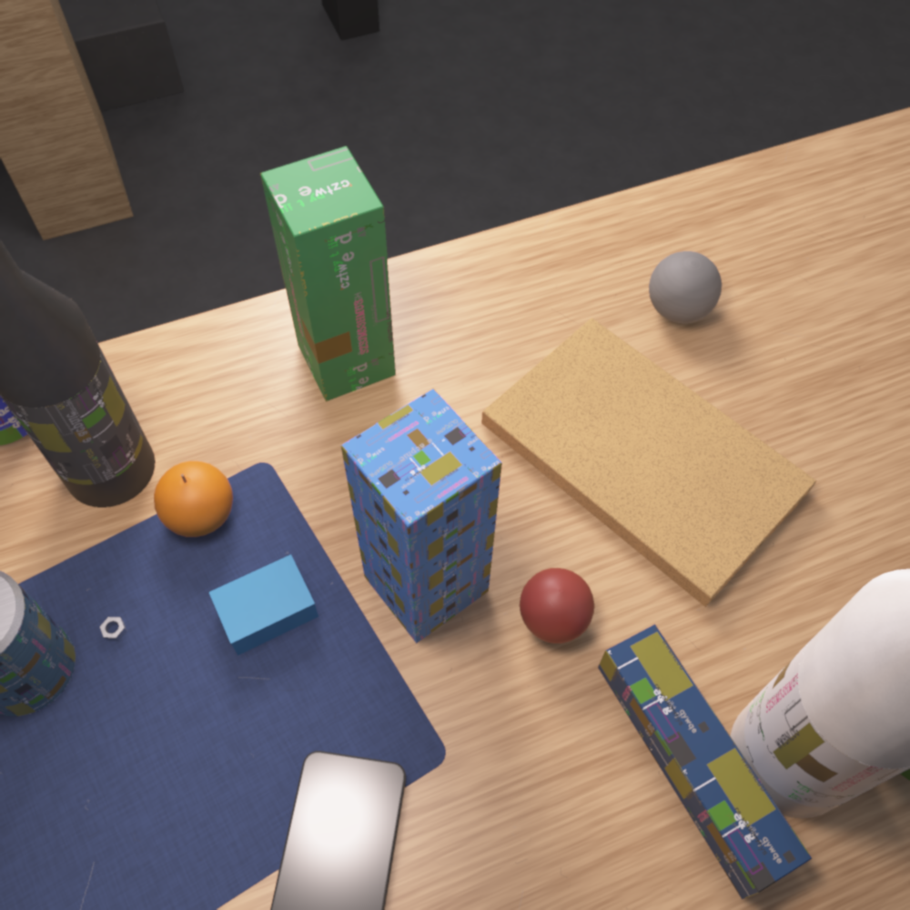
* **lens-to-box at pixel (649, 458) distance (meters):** 0.790
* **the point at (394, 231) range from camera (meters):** 2.149
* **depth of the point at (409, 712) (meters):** 0.697
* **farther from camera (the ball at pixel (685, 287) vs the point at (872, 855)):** ball at pixel (685, 287)
